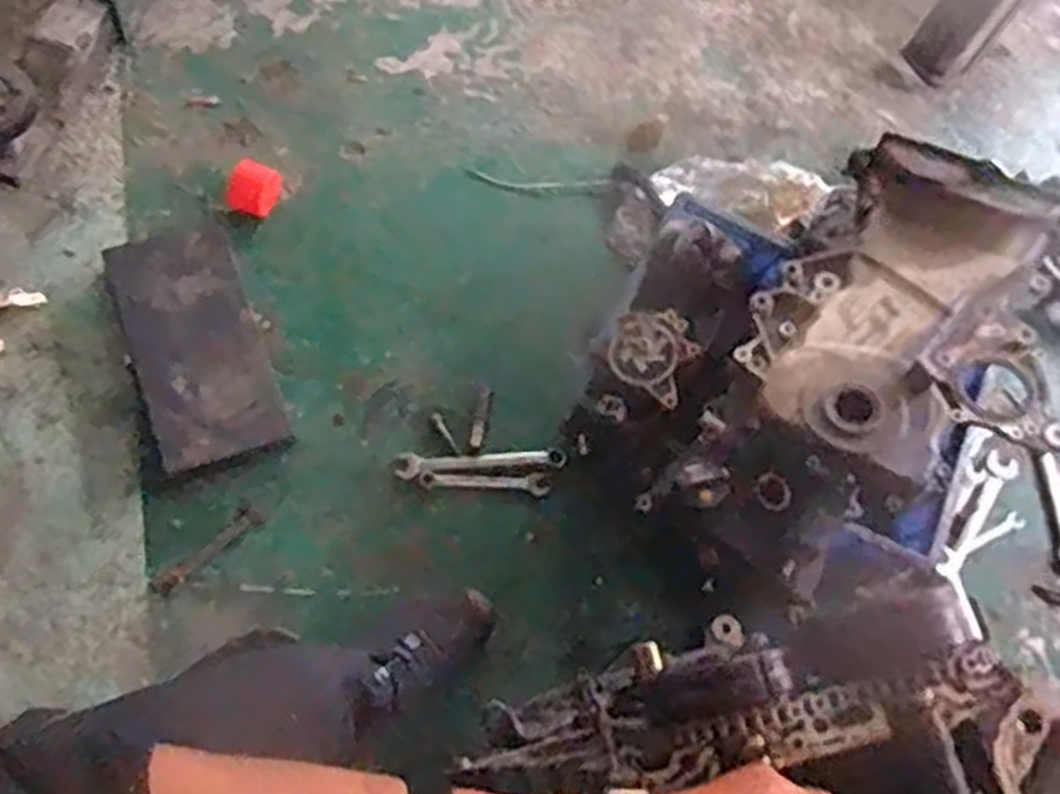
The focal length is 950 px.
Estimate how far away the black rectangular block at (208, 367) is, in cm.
117.9
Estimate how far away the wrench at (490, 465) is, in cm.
116.5
